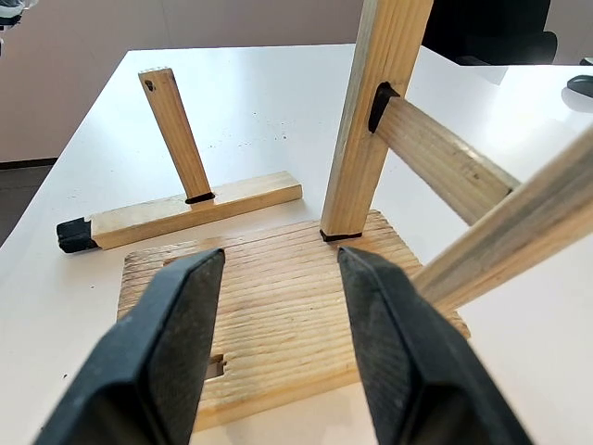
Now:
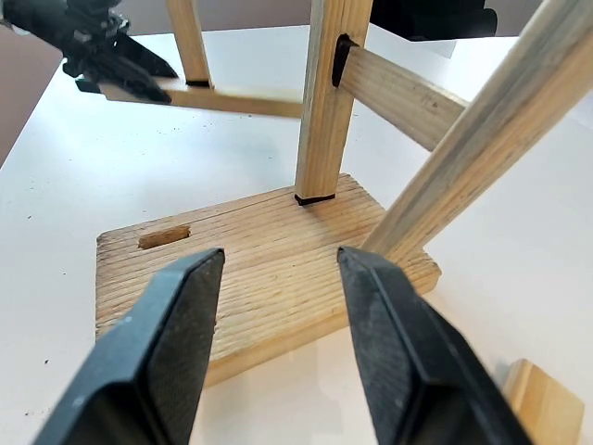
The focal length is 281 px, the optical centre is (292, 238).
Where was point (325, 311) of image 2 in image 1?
[340, 365]
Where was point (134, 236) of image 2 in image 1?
[159, 259]
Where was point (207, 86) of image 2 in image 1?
moved
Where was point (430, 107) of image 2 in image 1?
[470, 177]
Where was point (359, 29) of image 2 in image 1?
[402, 77]
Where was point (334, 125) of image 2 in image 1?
[367, 168]
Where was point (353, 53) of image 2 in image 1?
[392, 104]
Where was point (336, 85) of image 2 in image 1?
[372, 131]
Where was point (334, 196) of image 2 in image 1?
[360, 234]
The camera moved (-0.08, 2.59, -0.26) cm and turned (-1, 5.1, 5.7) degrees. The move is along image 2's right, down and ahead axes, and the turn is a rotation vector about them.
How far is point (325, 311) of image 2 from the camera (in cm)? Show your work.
In image 1: (340, 365)
Lens distortion: small
With the camera's turn undone = (340, 365) rotated by (1, -5.1, -5.7) degrees = (326, 354)
Shift in y = 354 - 311 = 43 px
Pixels from centre = 354 - 238 = 116 px
Depth = (focal length * move down - pixels from centre * move ahead) / shift = (281 * 2.59 - 116 * (-0.26)) / 43 = (727.79 - (-30.16)) / 43 = 757.95 / 43 = 17.6 cm
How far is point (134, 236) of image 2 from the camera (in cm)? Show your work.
In image 1: (159, 259)
Lens distortion: small
With the camera's turn undone = (159, 259) rotated by (1, -5.1, -5.7) degrees = (130, 270)
Shift in y = 270 - 236 = 34 px
Pixels from centre = 270 - 238 = 32 px
Depth = (focal length * move down - pixels from centre * move ahead) / shift = (281 * 2.59 - 32 * (-0.26)) / 34 = (727.79 - (-8.32)) / 34 = 736.11 / 34 = 21.7 cm
